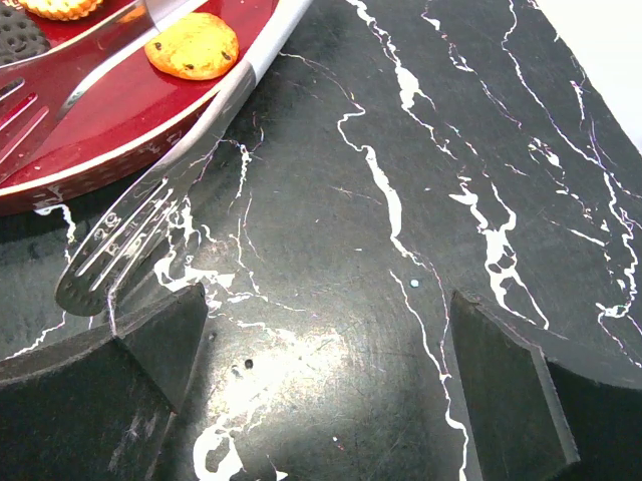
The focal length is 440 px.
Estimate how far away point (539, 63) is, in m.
0.252
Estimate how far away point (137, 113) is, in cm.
19.5
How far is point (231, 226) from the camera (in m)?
0.184
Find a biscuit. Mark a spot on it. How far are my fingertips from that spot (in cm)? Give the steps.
Where the fingertips would meet: pixel (323, 296), depth ≈ 14.9 cm
Biscuit: pixel (194, 52), depth ≈ 20.3 cm
Forward = object depth - fingertip depth = 20.3 - 14.9 = 5.4 cm
Right of the fingertips ≈ -6.4 cm
Down from the fingertips ≈ -10.8 cm
Straight-line distance = sqrt(forward^2 + right^2 + down^2) = sqrt(5.4^2 + (-6.4)^2 + (-10.8)^2) = 13.7 cm
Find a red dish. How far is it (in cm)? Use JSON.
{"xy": [137, 110], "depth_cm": 19.6}
